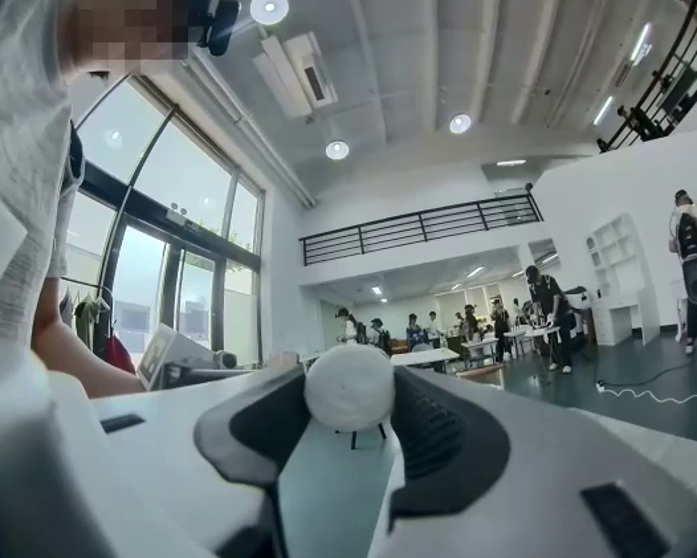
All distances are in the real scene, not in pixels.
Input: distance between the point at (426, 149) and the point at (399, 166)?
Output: ~0.96 m
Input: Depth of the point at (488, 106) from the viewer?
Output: ~3.63 m
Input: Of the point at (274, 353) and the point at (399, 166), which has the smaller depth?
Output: the point at (274, 353)
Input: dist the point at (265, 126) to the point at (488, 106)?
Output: ~5.86 m
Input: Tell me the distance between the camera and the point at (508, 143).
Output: ~4.03 m
